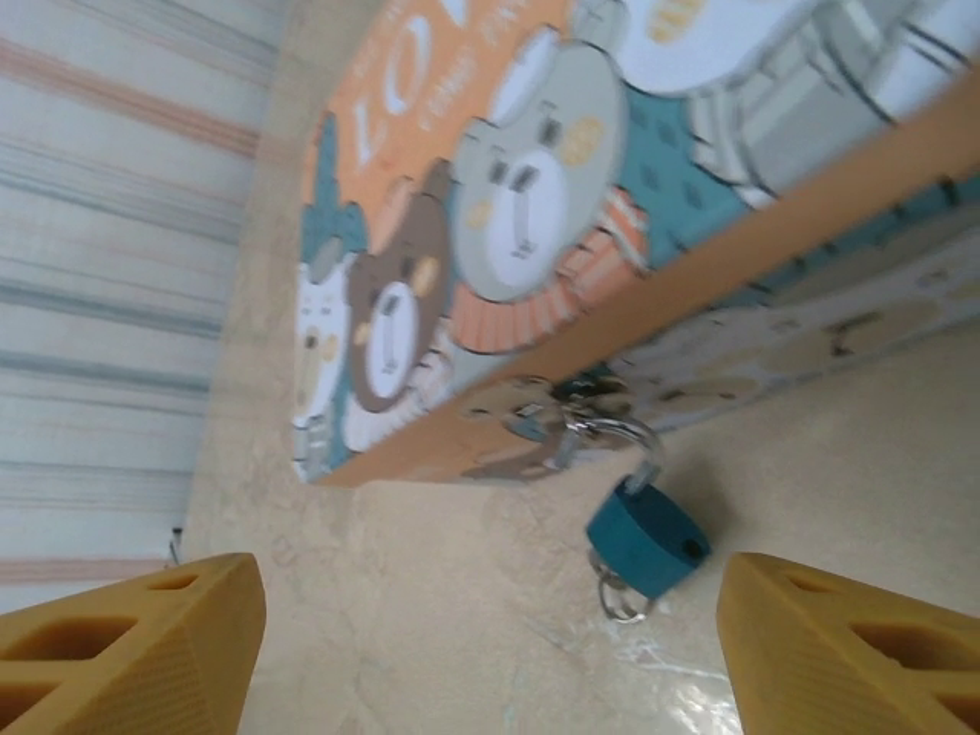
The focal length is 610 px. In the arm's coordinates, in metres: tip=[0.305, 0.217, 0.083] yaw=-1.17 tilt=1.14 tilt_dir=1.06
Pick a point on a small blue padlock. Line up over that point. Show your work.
Small blue padlock: at (646, 536)
Where the gripper would land: (746, 578)
Error right in the image ~ -0.009 m
Error up in the image ~ 0.009 m
Image right, in the arm's axes = (cos(yaw), sin(yaw)) = (cos(-1.17), sin(-1.17)) = (0.390, -0.921)
Image up, in the arm's axes = (-sin(yaw), cos(yaw)) = (0.921, 0.390)
Move = error right * image right + error up * image up = -0.009 * (0.390, -0.921) + 0.009 * (0.921, 0.390) = (0.005, 0.012) m
Goal = tip + move = (0.305, 0.217) + (0.005, 0.012) = (0.310, 0.229) m
Distance to move = sqrt(0.005**2 + 0.012**2) = 0.013 m
Already lined up (within 0.02 m)? 0.013 < 0.02, so yes
